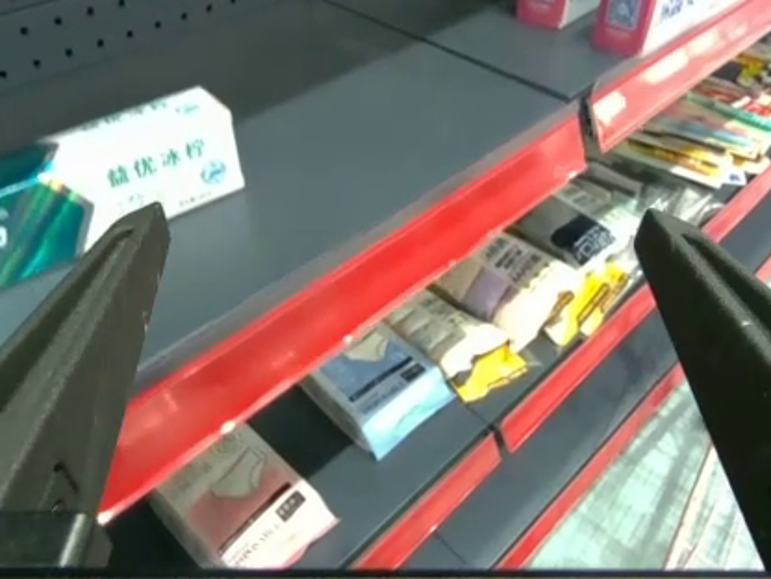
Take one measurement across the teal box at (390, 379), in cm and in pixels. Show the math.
Physical size ~ 12.7 cm
Edge pixels: (337, 423), (420, 355)
Size in pixels = sqrt((420 - 337)**2 + (423 - 355)**2) = 107 px
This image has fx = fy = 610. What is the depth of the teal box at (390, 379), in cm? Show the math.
Depth = focal length * physical size / size in pixels = 610 * 12.7 / 107 = 72.4 cm
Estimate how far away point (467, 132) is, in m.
0.394
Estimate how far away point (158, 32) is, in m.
0.523
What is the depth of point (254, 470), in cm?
64.2
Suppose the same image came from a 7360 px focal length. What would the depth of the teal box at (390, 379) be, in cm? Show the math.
Depth = focal length * physical size / size in pixels = 7360 * 12.7 / 107 = 873.6 cm
